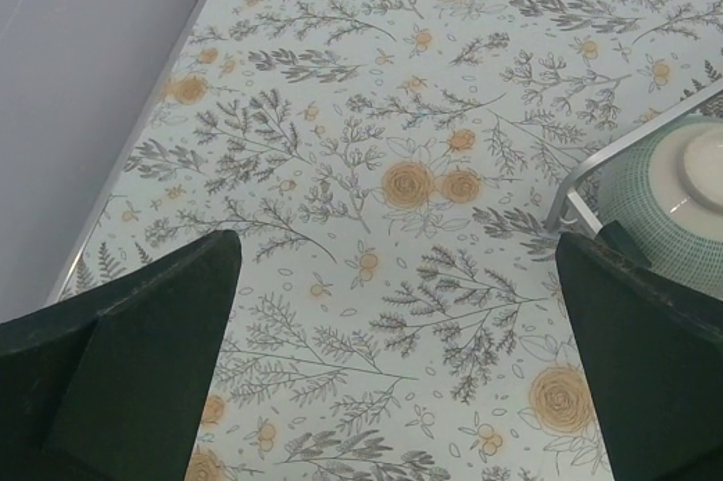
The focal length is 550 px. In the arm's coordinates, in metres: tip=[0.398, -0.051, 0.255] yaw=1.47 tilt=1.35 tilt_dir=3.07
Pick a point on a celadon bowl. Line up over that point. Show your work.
Celadon bowl: at (705, 194)
Where the gripper would land: (439, 369)
Error right in the image ≈ 0.143 m
Error up in the image ≈ 0.068 m
Image right, in the arm's axes = (cos(yaw), sin(yaw)) = (cos(1.47), sin(1.47)) = (0.101, 0.995)
Image up, in the arm's axes = (-sin(yaw), cos(yaw)) = (-0.995, 0.101)
Move = error right · image right + error up · image up = 0.143 · (0.101, 0.995) + 0.068 · (-0.995, 0.101) = (-0.053, 0.149) m
Goal = tip + move = (0.398, -0.051) + (-0.053, 0.149) = (0.345, 0.098) m
Distance to move = √((-0.053)² + 0.149²) = 0.158 m
Already lined up (within 0.02 m)? 0.158 ≥ 0.02, so no
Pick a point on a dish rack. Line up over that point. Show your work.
Dish rack: at (569, 203)
Where the gripper would land: (439, 369)
Error right in the image ≈ 0.083 m
Error up in the image ≈ 0.084 m
Image right, in the arm's axes = (cos(yaw), sin(yaw)) = (cos(1.47), sin(1.47)) = (0.101, 0.995)
Image up, in the arm's axes = (-sin(yaw), cos(yaw)) = (-0.995, 0.101)
Move = error right · image right + error up · image up = 0.083 · (0.101, 0.995) + 0.084 · (-0.995, 0.101) = (-0.075, 0.091) m
Goal = tip + move = (0.398, -0.051) + (-0.075, 0.091) = (0.323, 0.040) m
Distance to move = √((-0.075)² + 0.091²) = 0.118 m
Already lined up (within 0.02 m)? 0.118 ≥ 0.02, so no
